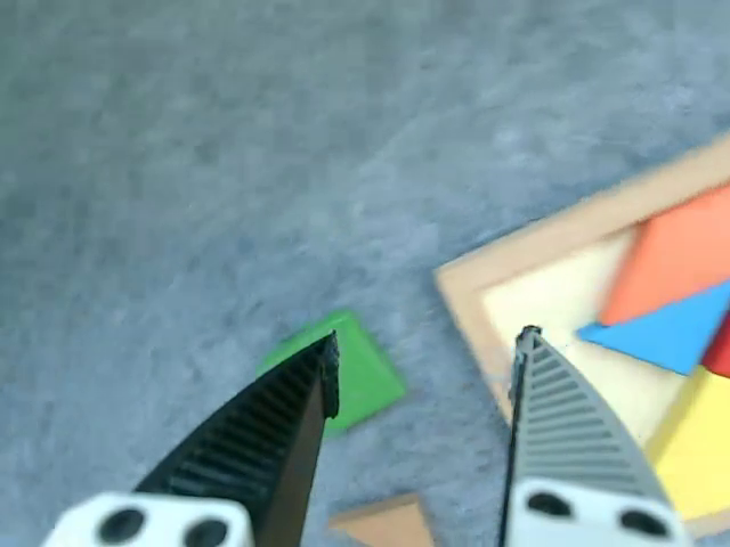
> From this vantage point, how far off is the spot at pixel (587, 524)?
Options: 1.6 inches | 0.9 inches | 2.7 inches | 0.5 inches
2.7 inches
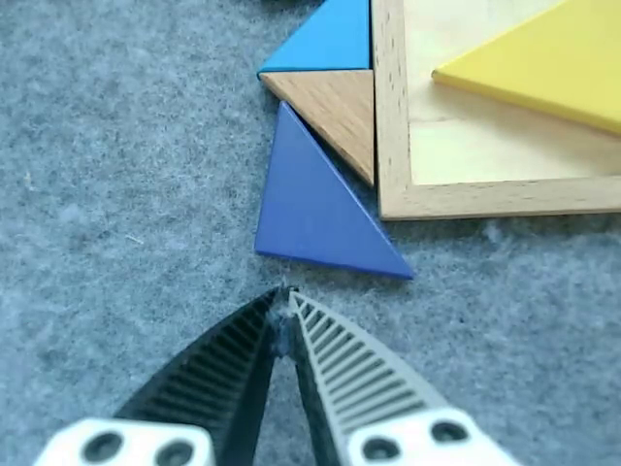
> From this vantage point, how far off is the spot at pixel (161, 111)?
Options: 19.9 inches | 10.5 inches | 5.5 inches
5.5 inches
